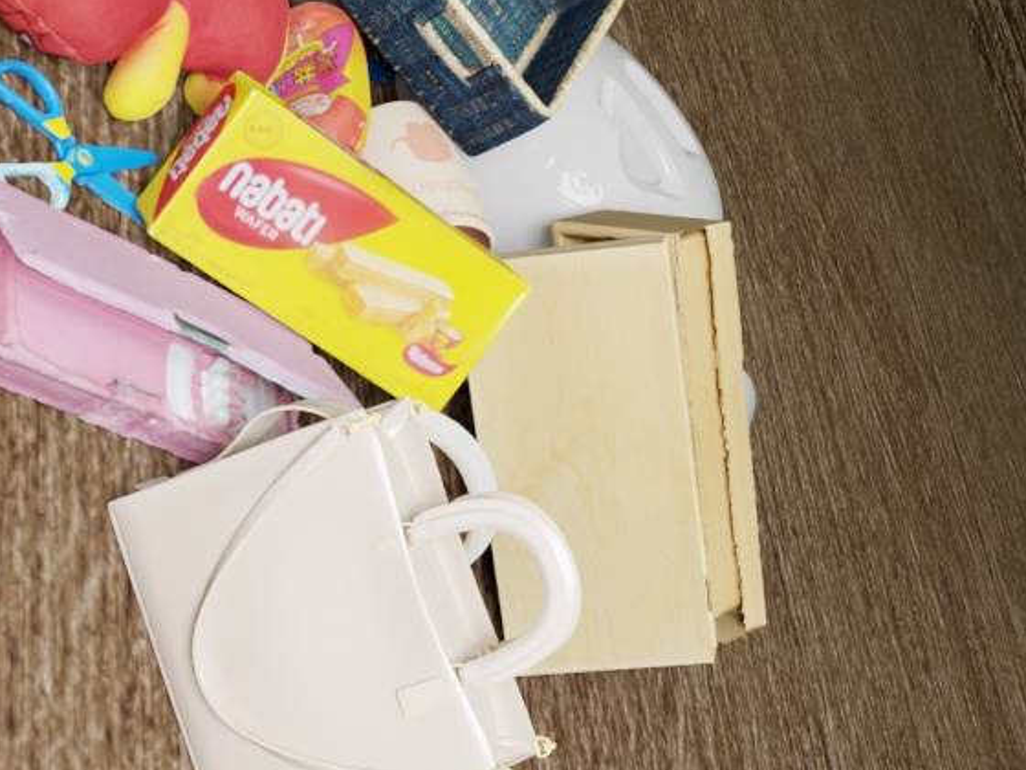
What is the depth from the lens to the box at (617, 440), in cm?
99.7
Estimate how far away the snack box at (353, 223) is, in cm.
88.5
